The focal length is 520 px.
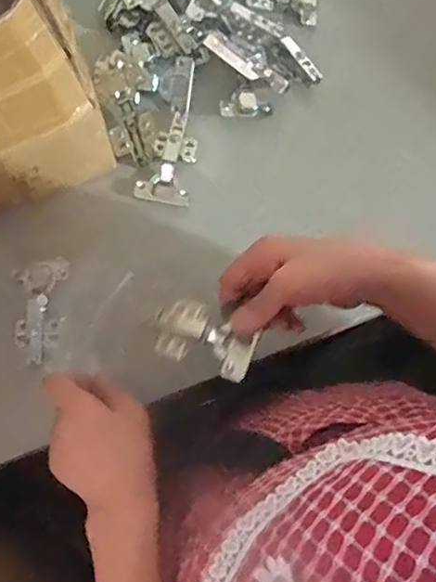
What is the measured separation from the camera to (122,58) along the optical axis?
1.950 ft

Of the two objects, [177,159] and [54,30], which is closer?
[54,30]

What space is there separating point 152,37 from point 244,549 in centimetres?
56.2

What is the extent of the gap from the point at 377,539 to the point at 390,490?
2.0 cm

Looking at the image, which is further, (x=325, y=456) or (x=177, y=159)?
(x=177, y=159)

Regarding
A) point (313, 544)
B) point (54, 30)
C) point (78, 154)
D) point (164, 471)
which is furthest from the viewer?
point (164, 471)

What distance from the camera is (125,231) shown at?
0.541 m

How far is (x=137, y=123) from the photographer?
57.1cm

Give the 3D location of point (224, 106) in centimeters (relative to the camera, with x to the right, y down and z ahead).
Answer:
(0.7, -20.9, 59.7)

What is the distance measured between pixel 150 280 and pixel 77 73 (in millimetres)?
205

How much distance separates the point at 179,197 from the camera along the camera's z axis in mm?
563

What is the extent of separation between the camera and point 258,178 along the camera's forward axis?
60.0cm

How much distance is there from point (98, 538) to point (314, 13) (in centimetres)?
61.5

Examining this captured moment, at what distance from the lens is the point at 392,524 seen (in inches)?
8.23

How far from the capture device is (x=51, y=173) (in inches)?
19.95

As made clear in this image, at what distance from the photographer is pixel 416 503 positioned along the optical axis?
0.687ft

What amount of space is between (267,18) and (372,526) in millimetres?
593

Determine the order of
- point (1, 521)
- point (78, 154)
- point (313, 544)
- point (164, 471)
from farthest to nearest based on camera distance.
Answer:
point (164, 471) → point (1, 521) → point (78, 154) → point (313, 544)

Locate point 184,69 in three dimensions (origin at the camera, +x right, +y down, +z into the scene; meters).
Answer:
(-0.039, -0.250, 0.588)

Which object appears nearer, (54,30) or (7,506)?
(54,30)

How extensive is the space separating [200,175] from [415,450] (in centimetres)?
42.0

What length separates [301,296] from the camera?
425 millimetres

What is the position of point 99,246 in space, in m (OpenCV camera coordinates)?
(-0.124, -0.047, 0.540)
